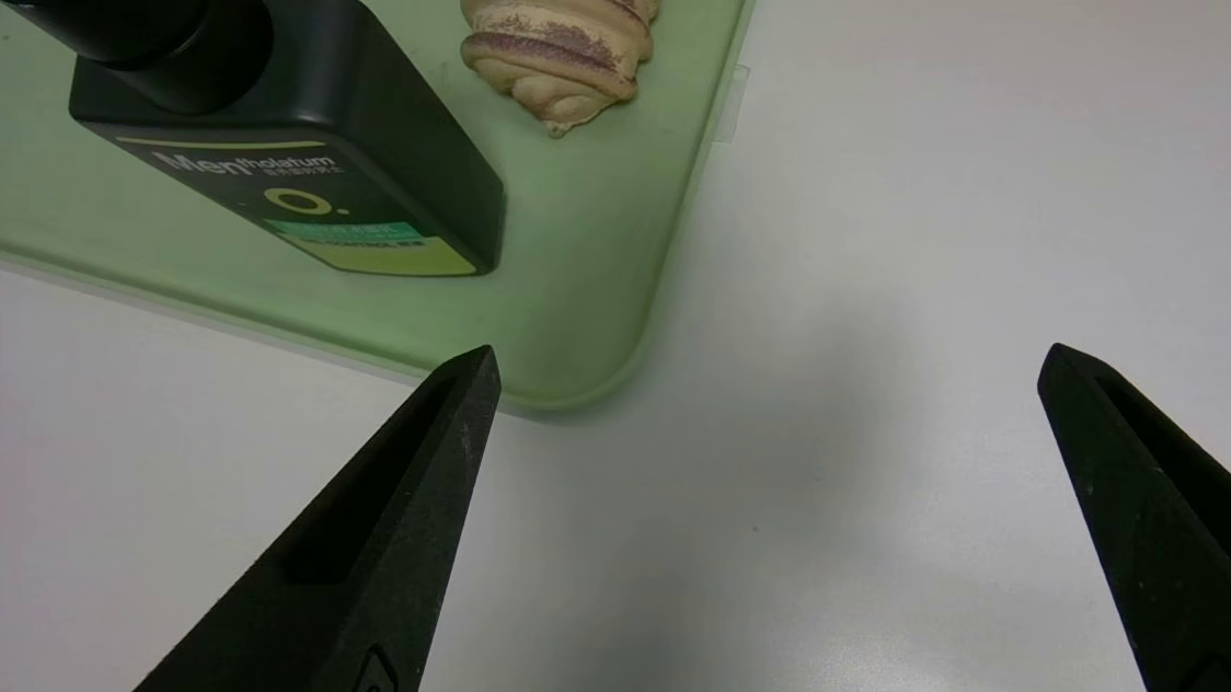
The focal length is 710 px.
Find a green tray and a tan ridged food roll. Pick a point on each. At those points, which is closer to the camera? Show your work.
Green tray: pixel (103, 222), depth ≈ 26.3 cm
Tan ridged food roll: pixel (555, 50), depth ≈ 22.1 cm
Comparison: 22.1 < 26.3
Closer: tan ridged food roll
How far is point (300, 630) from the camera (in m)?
0.067
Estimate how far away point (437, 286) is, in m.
0.248
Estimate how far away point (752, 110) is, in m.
0.252
